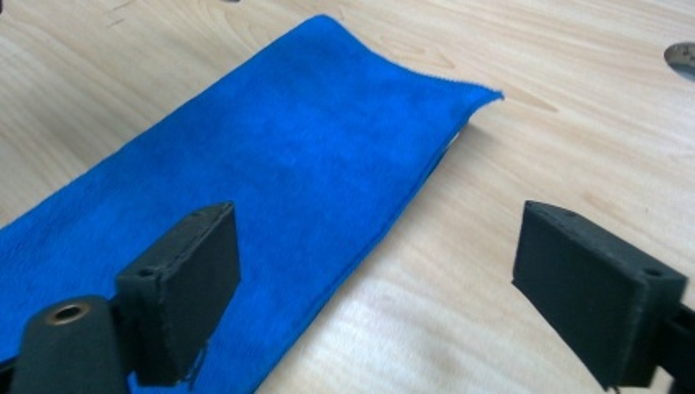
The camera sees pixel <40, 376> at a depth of 47 millimetres.
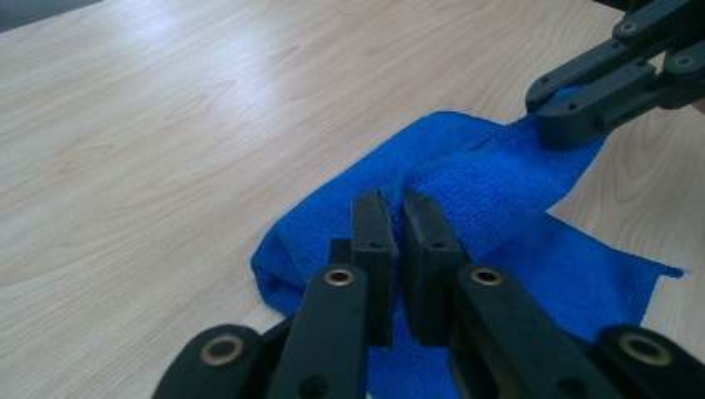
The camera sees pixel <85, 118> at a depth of 249 millimetres.
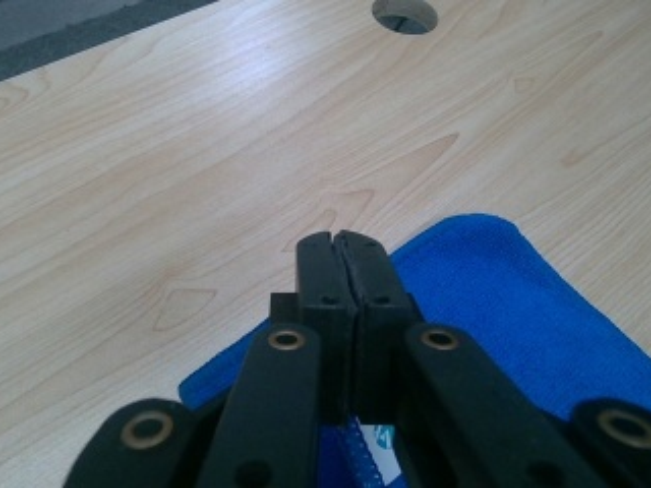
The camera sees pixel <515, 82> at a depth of 303 millimetres.
